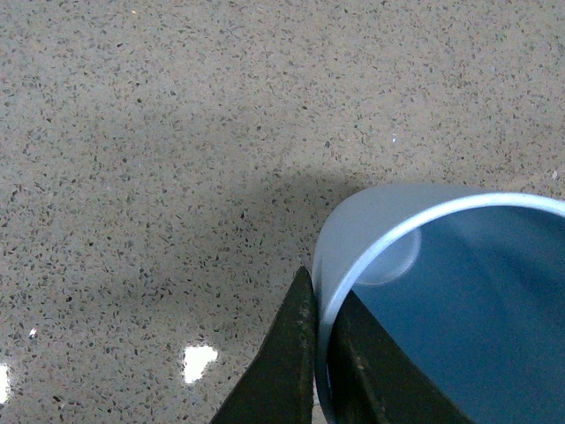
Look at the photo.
What's the depth of the surface at [550, 71] in this frame, in cm? A rough figure will do. Digits only. 23
between the surface at [267, 212] and the surface at [539, 42] which is further from camera surface at [539, 42]
how far between the surface at [413, 213] and the surface at [252, 370]
Measure in cm. A rough figure will do. Digits only. 4
Which is closer: the surface at [129, 228], the surface at [252, 370]? surface at [252, 370]
I'd like to know which is nearer the camera: the surface at [16, 93] or the surface at [413, 213]. surface at [413, 213]
Estimate the distance that separates the surface at [550, 71] and the surface at [539, 42]. Measure in cm. A rough figure will do. Digits only. 2
